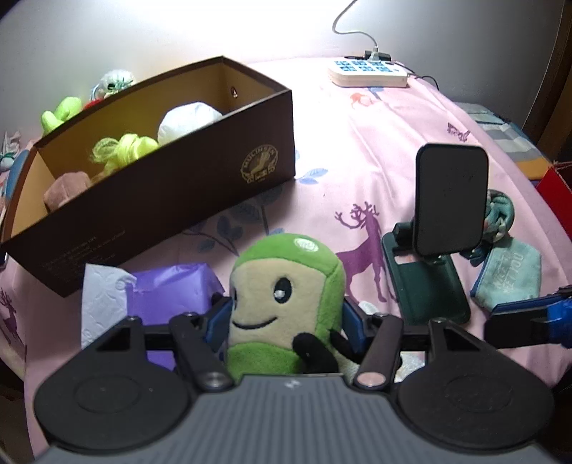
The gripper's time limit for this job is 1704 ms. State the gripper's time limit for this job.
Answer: 1704 ms
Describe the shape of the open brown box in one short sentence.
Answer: The open box is rectangular.
Please tell me the depth of the surface at (132,81) as seen from the camera. Use inches.
Answer: 18.1 inches
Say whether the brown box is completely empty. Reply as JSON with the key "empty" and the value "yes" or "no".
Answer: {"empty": "no"}
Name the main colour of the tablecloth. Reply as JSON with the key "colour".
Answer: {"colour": "pink"}
State how much farther from the camera the surface at (230,228) is than the brown box at pixel (178,186). Use inches.
Answer: 2.1 inches
Depth reading at the purple tissue pack at pixel (168,289) (inches)?
Answer: 6.2 inches
